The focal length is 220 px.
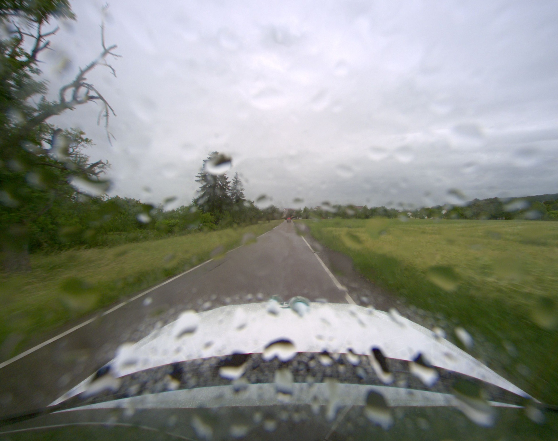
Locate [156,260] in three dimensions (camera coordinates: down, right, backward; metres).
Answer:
(1.32, -4.11, -7.54)

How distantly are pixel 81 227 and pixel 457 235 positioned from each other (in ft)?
68.7

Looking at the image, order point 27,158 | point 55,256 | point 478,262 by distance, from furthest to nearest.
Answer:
1. point 55,256
2. point 27,158
3. point 478,262

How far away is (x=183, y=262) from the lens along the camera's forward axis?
809 cm

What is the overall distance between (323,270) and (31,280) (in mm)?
7553

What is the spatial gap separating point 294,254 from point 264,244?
4.54m

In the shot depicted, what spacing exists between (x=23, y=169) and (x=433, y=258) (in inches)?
455

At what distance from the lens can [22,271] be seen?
22.3 ft

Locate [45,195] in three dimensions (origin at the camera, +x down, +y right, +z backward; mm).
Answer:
(-706, -6622, -6445)

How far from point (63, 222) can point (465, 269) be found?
18.0m

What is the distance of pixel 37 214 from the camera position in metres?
6.50

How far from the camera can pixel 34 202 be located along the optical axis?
6428mm

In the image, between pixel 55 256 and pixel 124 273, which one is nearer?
pixel 124 273

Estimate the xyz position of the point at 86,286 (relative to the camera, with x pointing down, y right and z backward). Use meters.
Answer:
(1.22, -3.61, -4.23)

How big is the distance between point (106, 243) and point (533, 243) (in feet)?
76.4

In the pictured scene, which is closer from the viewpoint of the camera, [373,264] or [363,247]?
[373,264]

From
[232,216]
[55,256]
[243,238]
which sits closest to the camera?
[55,256]

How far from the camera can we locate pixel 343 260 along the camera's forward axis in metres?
7.60

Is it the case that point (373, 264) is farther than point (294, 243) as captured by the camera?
No

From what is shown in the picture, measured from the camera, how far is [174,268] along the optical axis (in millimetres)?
7446

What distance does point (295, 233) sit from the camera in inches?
931

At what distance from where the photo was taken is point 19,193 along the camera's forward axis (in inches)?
266

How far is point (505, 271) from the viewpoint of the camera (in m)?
3.06
